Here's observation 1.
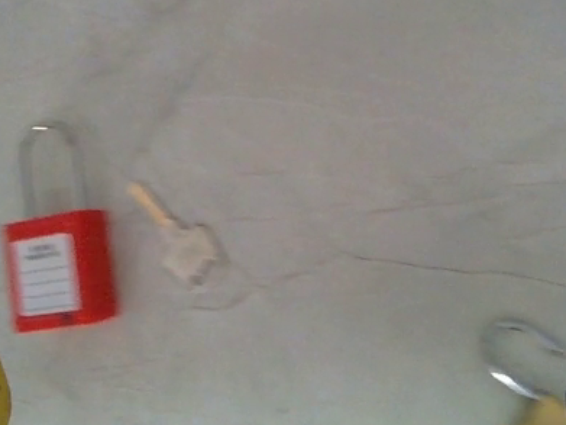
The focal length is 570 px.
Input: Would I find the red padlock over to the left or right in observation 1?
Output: left
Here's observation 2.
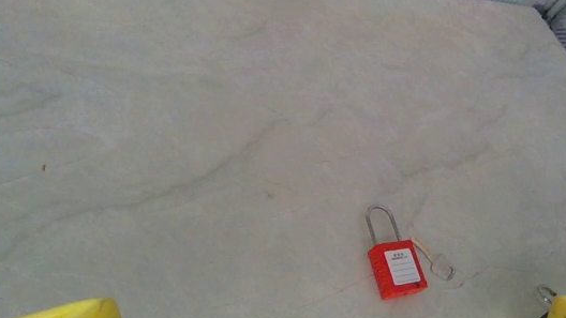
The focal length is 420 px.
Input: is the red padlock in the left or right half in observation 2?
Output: right
